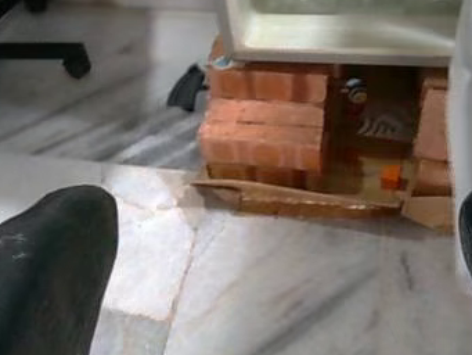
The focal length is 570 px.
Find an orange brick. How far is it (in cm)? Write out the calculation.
Position in the image: (429, 146)
Edge pixels: (430, 158), (438, 89)
Apparent span = √((438 - 430)² + (158 - 89)²) = 69 px
Real span ≈ 10.5 cm
Distance = focal length · real span / apparent span = 570 · 10.5 / 69 = 86.7 cm
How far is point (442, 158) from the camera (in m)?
0.828
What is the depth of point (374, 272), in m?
0.879
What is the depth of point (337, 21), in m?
0.887
